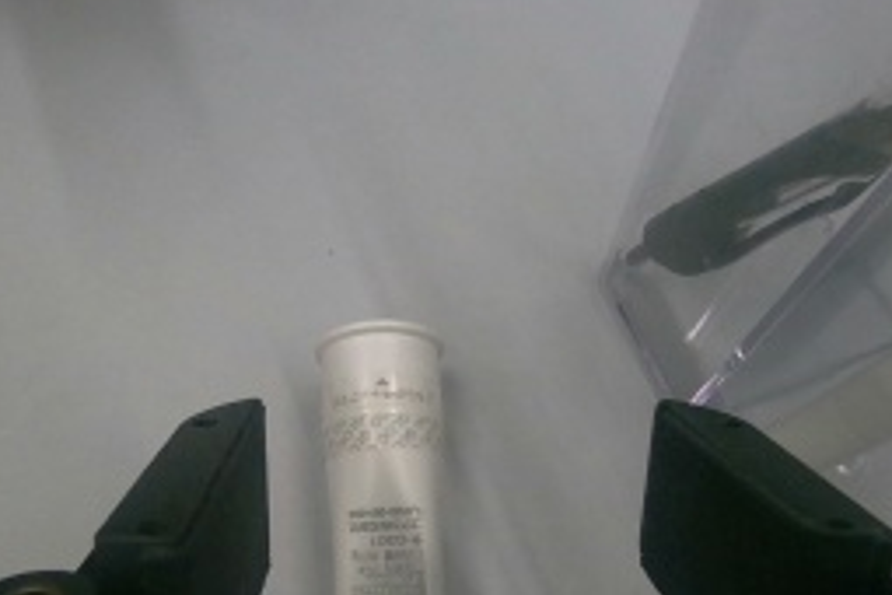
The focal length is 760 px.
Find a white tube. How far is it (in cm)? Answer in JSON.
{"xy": [390, 565], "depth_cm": 13.4}
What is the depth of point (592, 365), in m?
0.170
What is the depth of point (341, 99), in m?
0.200
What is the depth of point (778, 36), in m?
0.095
